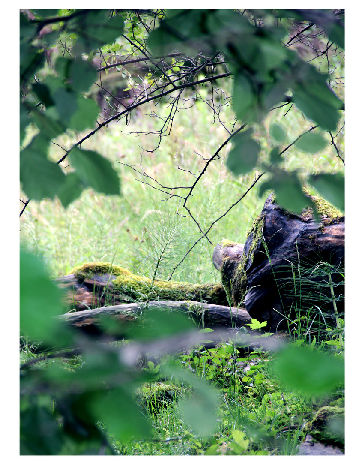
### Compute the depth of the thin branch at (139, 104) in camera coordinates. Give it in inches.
62.7in

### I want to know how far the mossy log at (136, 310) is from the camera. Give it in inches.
87.7in

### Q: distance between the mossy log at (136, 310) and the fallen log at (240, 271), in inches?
25.1in

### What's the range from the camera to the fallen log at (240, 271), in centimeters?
251.5cm

